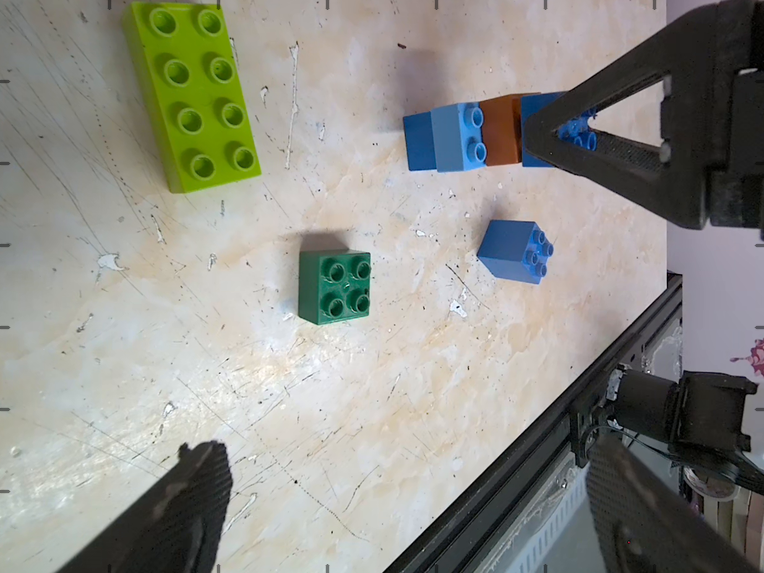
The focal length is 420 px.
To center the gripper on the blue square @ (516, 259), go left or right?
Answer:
Looks like right.
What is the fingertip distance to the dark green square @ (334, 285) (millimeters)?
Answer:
116 mm from the fingertips.
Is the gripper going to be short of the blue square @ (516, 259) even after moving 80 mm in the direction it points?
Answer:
yes
